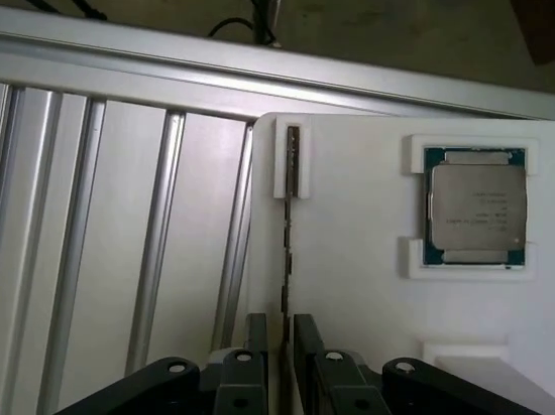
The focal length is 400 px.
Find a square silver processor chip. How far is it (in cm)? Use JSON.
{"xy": [477, 200], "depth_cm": 17.3}
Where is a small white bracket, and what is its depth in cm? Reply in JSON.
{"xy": [285, 120], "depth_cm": 16.4}
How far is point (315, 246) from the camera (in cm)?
18.5
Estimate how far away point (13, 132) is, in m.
0.193
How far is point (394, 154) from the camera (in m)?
0.187
